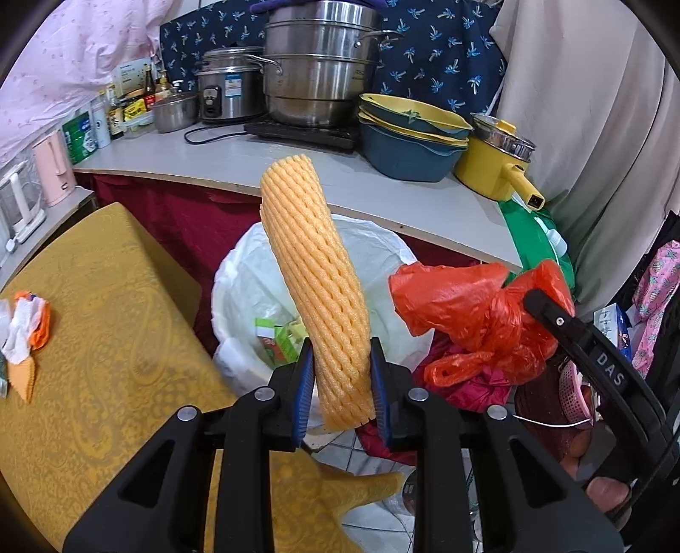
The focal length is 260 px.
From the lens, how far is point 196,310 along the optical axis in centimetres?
71.1

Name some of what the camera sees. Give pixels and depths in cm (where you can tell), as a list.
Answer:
- crumpled red plastic bag (463, 315): 13.9 cm
- white-lined trash bin (251, 277): 32.7 cm
- yellow tablecloth (106, 340)
- orange foam net sleeve (317, 281)

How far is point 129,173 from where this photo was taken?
0.45m

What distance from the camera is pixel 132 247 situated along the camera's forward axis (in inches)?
12.44

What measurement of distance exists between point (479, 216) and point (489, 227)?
35 millimetres

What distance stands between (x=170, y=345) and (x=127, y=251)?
0.688ft

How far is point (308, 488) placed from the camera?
162 mm

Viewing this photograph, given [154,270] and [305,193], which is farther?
[154,270]

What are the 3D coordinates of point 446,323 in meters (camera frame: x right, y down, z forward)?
(0.061, 0.027, 0.141)

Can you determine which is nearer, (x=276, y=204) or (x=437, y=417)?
(x=437, y=417)

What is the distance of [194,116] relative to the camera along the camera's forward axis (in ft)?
2.17

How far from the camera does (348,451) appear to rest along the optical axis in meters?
0.77

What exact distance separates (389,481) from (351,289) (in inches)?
12.56

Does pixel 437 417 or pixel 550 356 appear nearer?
pixel 437 417

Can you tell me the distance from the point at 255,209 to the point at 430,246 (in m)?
0.37

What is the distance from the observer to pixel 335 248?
11.4cm

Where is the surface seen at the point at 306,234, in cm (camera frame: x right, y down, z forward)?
(-1.5, -1.8, 11.2)

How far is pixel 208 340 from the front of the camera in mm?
727
